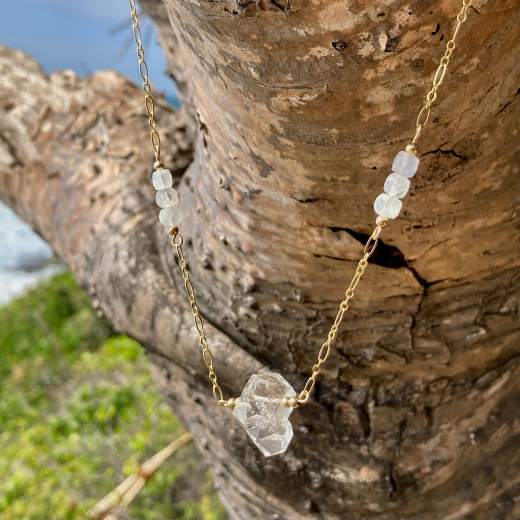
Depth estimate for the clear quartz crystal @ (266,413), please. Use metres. 0.144
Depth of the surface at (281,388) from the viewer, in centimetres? 14.6
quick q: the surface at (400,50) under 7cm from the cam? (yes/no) No.
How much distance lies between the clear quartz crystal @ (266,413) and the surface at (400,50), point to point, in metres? 0.070
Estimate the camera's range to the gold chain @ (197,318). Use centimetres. 15.9
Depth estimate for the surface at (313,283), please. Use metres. 0.141
